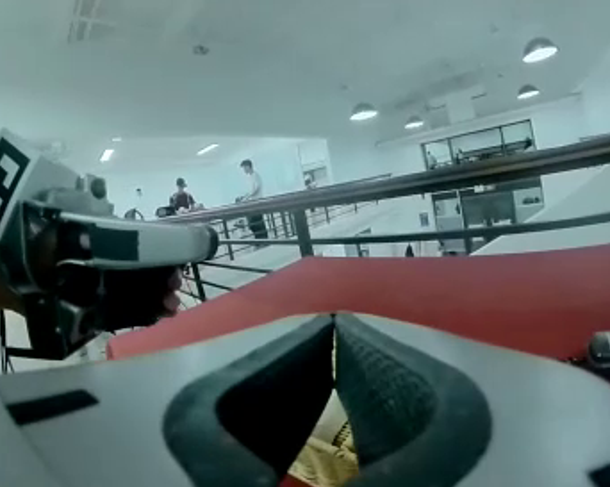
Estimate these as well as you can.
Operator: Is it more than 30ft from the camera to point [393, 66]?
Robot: Nope.
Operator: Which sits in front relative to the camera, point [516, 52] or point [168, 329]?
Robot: Point [168, 329].
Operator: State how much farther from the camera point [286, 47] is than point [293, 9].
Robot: About 2.7ft.
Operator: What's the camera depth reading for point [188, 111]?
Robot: About 13.4ft.
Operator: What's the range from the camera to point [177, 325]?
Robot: About 2.5ft.
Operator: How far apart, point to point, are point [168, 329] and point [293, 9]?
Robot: About 13.3ft.
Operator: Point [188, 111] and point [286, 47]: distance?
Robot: About 6.6ft.
